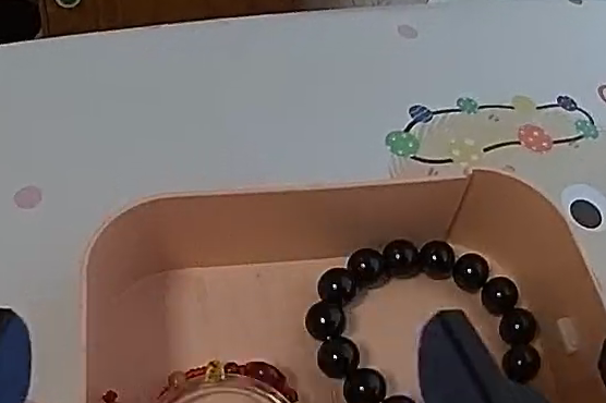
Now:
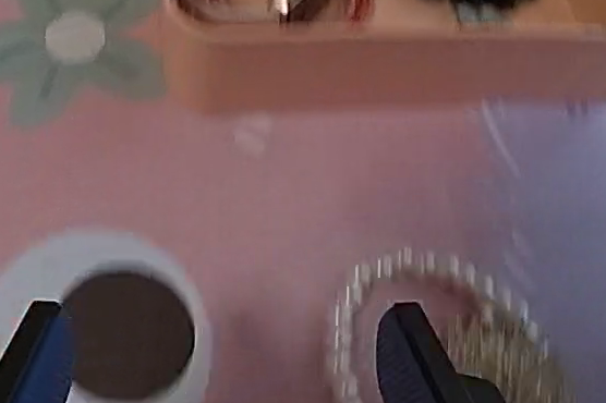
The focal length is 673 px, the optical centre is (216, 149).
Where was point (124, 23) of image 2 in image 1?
out of view
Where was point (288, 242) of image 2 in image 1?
out of view
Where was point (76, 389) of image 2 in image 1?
out of view
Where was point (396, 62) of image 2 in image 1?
out of view
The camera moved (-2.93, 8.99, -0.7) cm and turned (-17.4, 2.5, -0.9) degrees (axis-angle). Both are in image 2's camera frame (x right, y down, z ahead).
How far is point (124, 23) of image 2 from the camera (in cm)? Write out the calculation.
Same point in image 1: out of view, so can't triangulate
Estimated depth ≈ 23.4 cm
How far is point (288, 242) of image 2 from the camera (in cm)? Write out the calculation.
Same point in image 1: out of view, so can't triangulate
Estimated depth ≈ 20.4 cm
